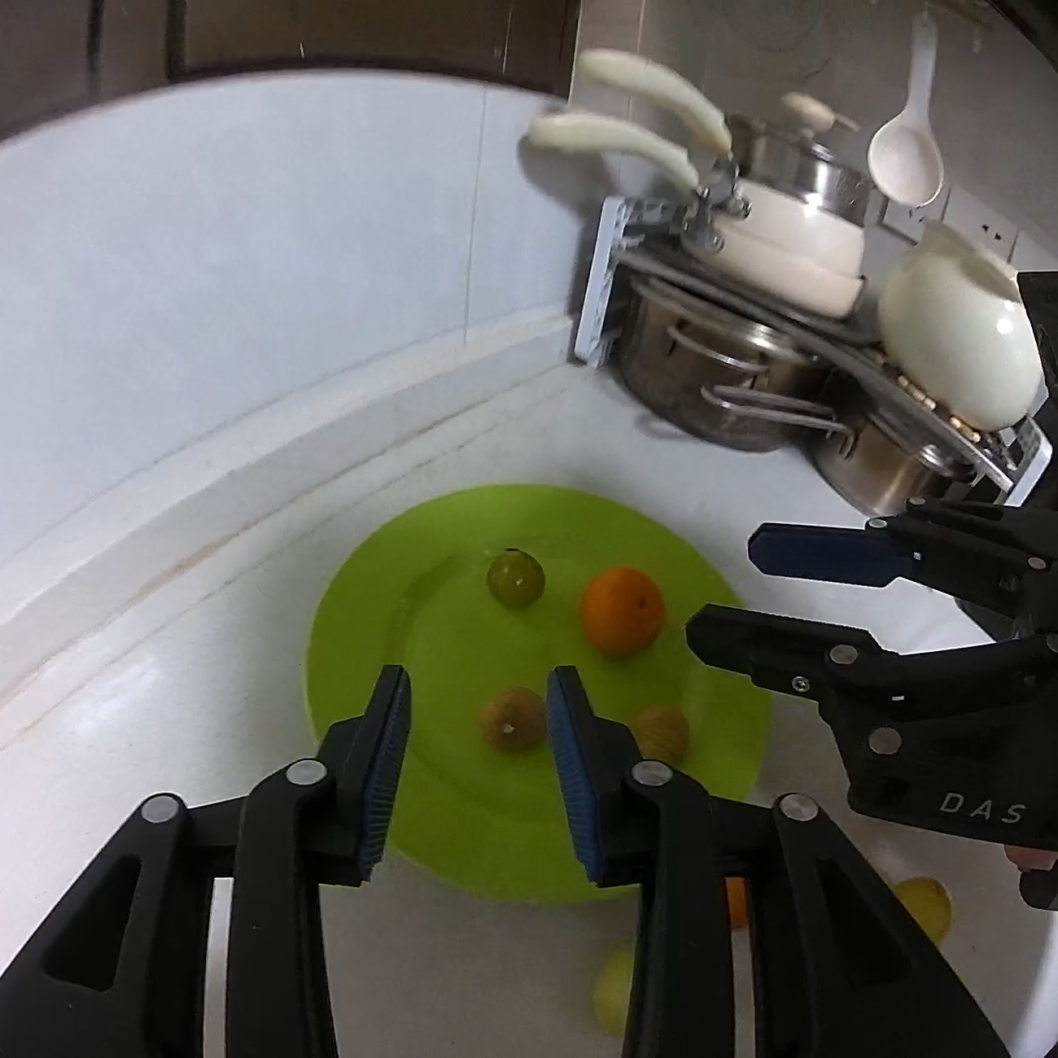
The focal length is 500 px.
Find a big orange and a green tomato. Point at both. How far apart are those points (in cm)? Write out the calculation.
Big orange: pixel (622, 608), depth: about 21.8 cm
Green tomato: pixel (518, 578), depth: about 23.8 cm
Offset across the image: about 4.8 cm
Depth offset = 23.8 - 21.8 = 2.0 cm
Distance = sqrt(offset across the image^2 + depth offset^2) = sqrt(4.8^2 + 2.0^2) = 5.2 cm
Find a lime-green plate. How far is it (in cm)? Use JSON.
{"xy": [482, 817], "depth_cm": 17.5}
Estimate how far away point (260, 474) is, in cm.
26.6
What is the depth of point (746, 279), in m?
0.299
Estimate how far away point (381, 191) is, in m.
0.222
